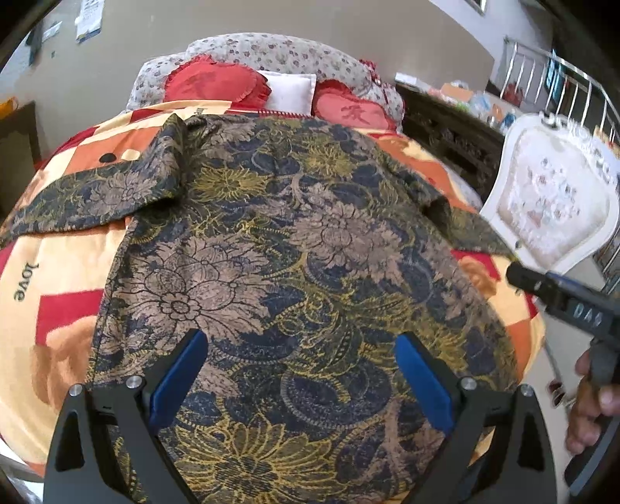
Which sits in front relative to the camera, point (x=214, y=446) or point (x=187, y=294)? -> point (x=214, y=446)
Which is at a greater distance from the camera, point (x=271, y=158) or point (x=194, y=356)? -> point (x=271, y=158)
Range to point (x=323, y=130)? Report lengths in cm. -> 39.0 centimeters
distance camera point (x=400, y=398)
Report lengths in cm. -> 14.3 centimeters
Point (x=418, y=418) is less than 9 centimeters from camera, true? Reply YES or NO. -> NO
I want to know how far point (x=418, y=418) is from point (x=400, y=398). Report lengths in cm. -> 2.3 centimeters
